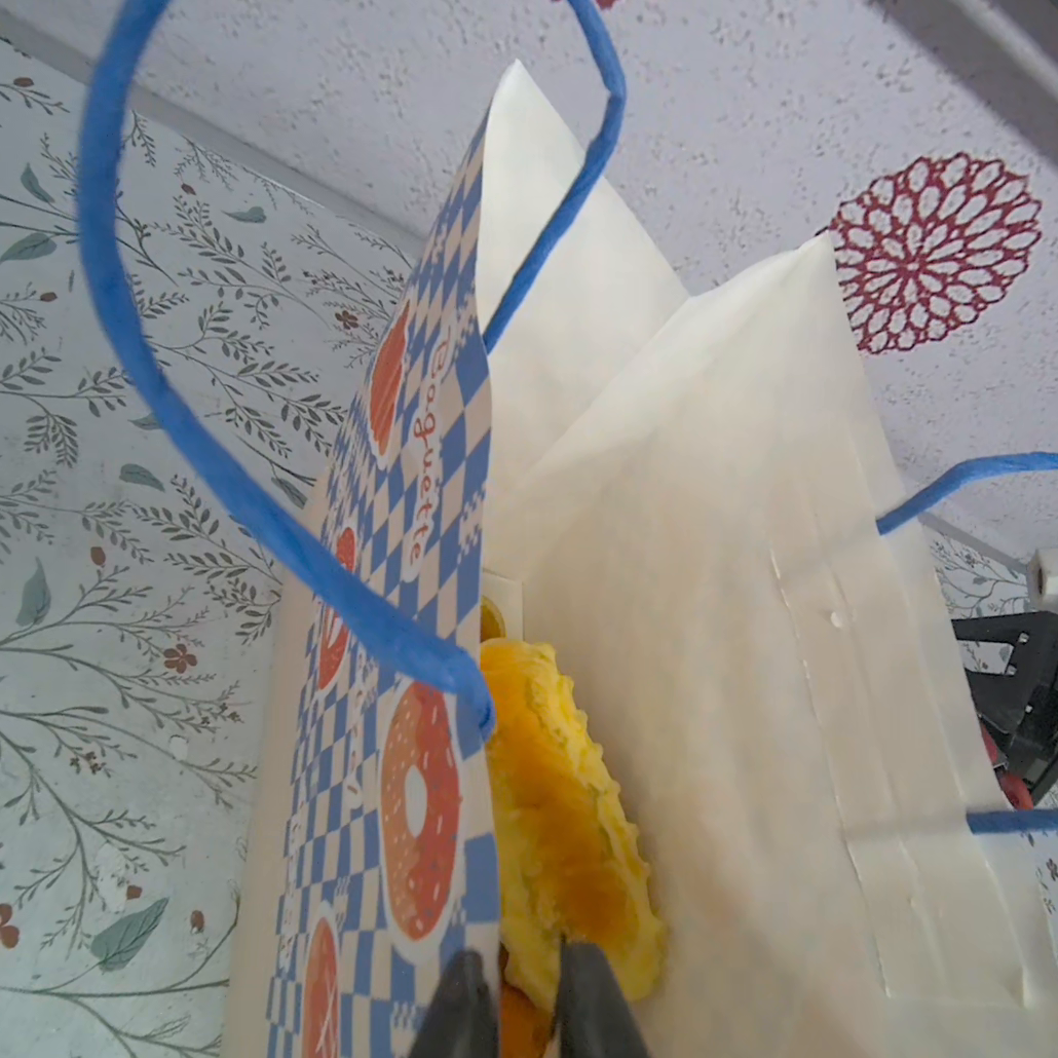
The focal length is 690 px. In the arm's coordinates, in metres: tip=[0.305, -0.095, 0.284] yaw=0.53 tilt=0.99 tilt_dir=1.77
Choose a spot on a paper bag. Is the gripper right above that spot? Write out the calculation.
Paper bag: at (664, 428)
Spot straight below the gripper: (384, 976)
Offset right in the image ≈ 0.110 m
Offset up in the image ≈ 0.192 m
Image right, in the arm's axes = (cos(yaw), sin(yaw)) = (cos(0.53), sin(0.53)) = (0.863, 0.506)
Image up, in the arm's axes = (-sin(yaw), cos(yaw)) = (-0.506, 0.863)
Move = offset right * image right + offset up * image up = 0.110 * (0.863, 0.506) + 0.192 * (-0.506, 0.863) = (-0.002, 0.221) m
Goal = tip + move = (0.305, -0.095) + (-0.002, 0.221) = (0.303, 0.126) m
Distance to move = sqrt((-0.002)^2 + 0.221^2) = 0.221 m
Lined up (within 0.02 m)? 0.221 >= 0.02, so no
